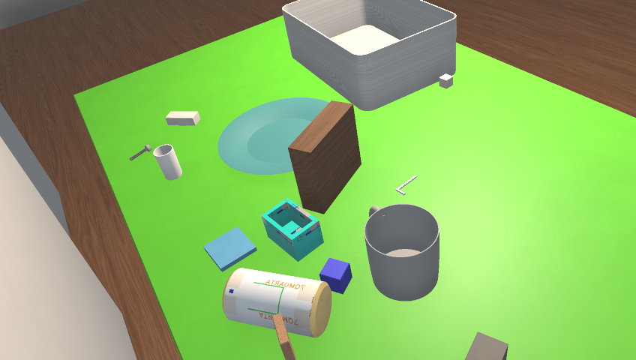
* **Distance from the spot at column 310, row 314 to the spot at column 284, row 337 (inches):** 1.9
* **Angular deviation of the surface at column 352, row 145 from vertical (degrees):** 0
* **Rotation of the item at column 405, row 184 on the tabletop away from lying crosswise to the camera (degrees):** 39
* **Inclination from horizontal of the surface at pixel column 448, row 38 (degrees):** 90
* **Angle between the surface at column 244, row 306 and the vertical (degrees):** 34
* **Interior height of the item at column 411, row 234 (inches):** 3.3
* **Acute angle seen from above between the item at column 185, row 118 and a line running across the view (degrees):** 15
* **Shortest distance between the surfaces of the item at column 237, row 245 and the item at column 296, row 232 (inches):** 1.0
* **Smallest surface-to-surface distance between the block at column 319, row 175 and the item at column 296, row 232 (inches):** 1.1
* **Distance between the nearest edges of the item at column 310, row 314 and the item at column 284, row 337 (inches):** 0.3
